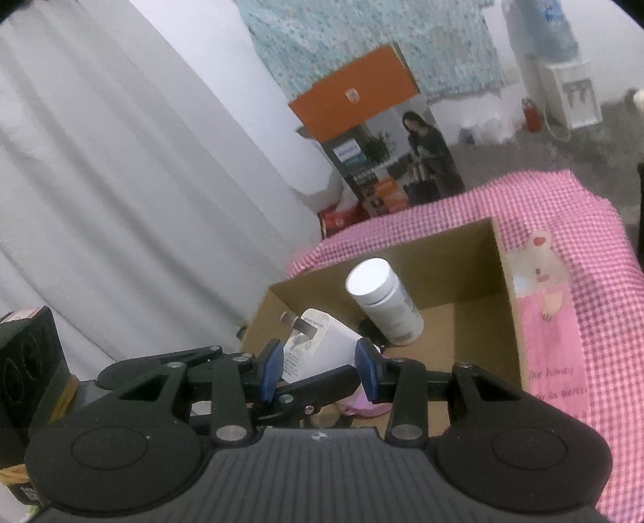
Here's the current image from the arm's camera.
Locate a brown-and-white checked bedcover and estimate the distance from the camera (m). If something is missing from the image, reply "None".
None

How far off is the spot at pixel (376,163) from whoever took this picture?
1.041 m

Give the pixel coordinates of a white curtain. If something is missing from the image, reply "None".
(121,181)

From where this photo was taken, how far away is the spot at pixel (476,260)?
0.279 m

